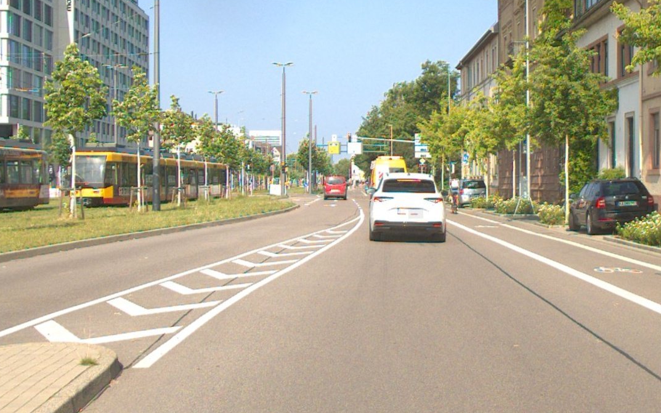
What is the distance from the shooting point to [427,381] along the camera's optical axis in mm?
7678

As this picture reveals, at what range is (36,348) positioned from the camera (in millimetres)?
9171

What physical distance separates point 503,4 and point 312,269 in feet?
182

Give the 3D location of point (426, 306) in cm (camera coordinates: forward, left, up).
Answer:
(1253, -121, -120)

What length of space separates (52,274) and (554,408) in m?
11.4

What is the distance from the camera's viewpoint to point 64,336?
9852 mm

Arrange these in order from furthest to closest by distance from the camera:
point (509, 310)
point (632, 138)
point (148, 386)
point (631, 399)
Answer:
point (632, 138)
point (509, 310)
point (148, 386)
point (631, 399)

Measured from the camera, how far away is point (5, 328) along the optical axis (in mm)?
10351

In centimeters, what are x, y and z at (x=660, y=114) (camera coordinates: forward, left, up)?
(3490, -1181, 316)

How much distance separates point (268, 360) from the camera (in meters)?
8.67

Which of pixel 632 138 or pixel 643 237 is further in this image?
pixel 632 138

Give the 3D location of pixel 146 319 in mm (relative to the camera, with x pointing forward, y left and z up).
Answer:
(11076, 1999, -1177)

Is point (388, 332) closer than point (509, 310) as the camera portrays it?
Yes

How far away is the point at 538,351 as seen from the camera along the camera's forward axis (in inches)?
359

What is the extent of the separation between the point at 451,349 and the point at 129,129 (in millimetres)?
35424

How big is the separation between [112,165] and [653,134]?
30709mm

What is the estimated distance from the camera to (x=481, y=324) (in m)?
11.0

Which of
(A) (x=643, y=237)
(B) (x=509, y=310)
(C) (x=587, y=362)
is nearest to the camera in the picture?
(C) (x=587, y=362)

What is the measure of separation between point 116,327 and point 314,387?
3.67 metres

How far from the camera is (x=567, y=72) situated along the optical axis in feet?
107

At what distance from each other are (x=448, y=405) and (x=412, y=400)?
281 millimetres

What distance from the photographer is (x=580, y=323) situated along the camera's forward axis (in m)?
11.0

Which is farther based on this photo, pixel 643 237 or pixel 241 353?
pixel 643 237
